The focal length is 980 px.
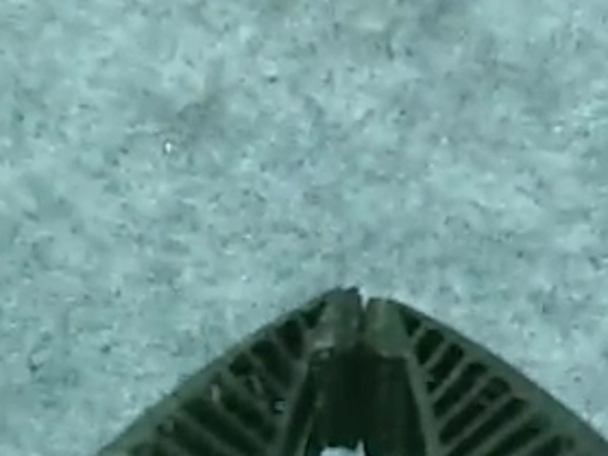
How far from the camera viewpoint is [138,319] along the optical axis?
153mm

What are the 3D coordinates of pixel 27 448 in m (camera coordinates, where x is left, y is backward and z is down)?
(0.039, -0.153, 0.031)

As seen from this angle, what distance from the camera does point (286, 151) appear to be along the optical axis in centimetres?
15.2

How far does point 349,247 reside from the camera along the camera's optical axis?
15.0cm

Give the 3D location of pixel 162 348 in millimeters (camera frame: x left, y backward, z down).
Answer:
(21, -152, 17)

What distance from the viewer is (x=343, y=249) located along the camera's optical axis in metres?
0.150

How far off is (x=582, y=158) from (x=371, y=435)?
0.183ft

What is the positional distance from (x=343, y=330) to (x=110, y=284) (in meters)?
0.049

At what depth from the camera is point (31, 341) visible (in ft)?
0.506

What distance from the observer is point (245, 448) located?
101 millimetres

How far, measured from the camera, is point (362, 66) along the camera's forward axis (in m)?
0.151

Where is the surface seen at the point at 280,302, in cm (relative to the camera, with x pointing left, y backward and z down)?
(0.3, -15.0, 1.1)

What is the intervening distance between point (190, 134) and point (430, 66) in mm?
38

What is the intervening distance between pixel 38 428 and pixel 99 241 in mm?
28

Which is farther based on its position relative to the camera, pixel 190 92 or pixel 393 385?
pixel 190 92

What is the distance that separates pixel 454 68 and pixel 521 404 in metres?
0.063

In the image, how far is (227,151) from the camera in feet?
0.501

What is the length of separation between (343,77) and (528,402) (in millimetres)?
66

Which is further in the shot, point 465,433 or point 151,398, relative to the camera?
point 151,398

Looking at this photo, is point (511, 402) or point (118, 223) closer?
point (511, 402)

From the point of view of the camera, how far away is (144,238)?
6.03 inches
